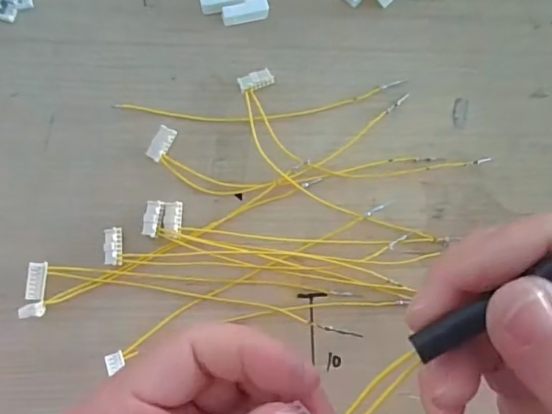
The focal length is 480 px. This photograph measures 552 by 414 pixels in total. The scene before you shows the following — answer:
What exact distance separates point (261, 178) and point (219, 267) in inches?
2.18

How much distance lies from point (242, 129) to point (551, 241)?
0.614 feet

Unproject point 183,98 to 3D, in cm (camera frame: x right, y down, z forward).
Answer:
(-5.3, -6.3, 28.0)

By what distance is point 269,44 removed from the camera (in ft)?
0.945

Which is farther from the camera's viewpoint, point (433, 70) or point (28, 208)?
point (433, 70)

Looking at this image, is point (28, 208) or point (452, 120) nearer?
point (28, 208)

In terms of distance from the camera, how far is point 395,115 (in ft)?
0.941

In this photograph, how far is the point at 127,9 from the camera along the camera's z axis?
0.936ft

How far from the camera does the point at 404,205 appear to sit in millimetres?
279

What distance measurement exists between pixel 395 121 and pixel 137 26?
163 mm

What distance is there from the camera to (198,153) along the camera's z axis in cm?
27.4

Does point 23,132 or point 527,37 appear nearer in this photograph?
point 23,132

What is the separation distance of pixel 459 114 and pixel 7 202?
0.867 ft

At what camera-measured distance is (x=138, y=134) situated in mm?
272

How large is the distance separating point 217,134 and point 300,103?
0.052 meters

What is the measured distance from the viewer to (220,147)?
0.276 metres

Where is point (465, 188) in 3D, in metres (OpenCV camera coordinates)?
(0.112, -0.011, 0.285)

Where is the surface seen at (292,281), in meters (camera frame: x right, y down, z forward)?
(0.009, 0.042, 0.268)

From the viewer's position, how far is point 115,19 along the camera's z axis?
0.930 ft

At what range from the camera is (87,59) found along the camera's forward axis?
0.277 metres

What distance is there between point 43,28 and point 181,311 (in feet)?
0.592
